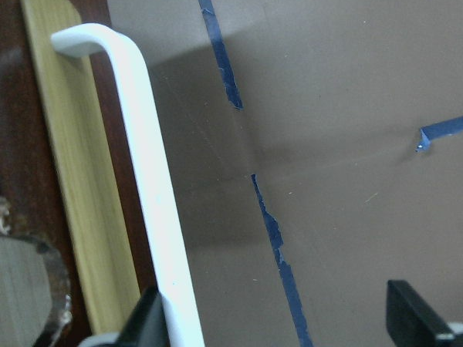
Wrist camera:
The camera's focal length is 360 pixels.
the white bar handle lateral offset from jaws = 7.7cm to the left.
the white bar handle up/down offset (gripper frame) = 10.8cm up.
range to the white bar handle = 13.9cm.
